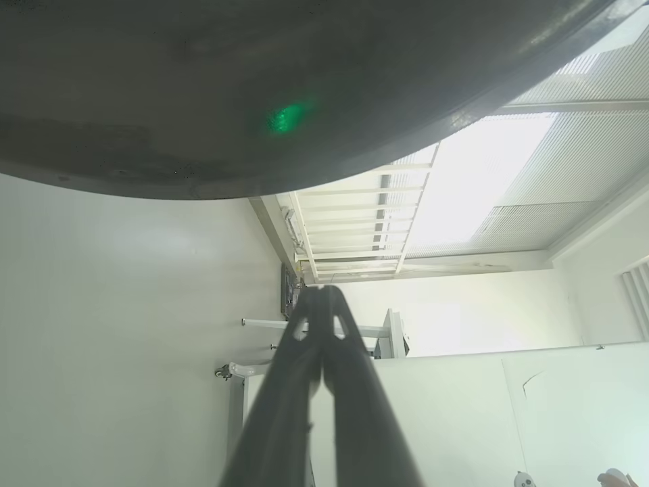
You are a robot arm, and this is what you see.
pixel (211,228) to pixel (182,335) straight line (cm)	40.2
depth reading for pixel (182,335) (cm)	94.1
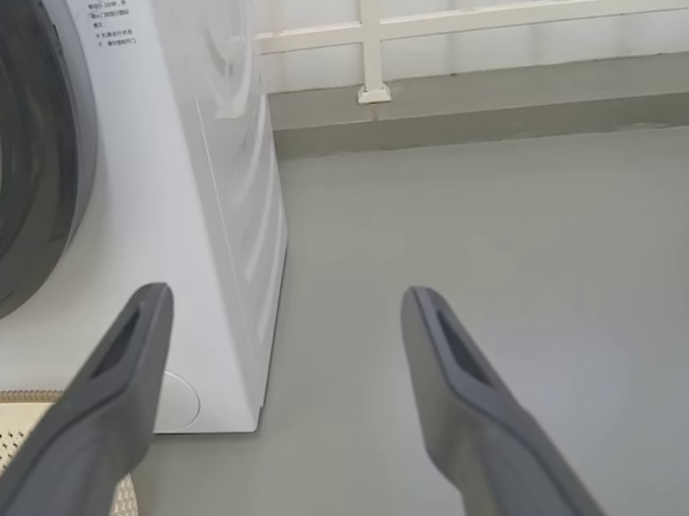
pixel (244,412) to pixel (369,25) straight line (cm)	82.7
depth reading for pixel (612,77) (cm)	125.0
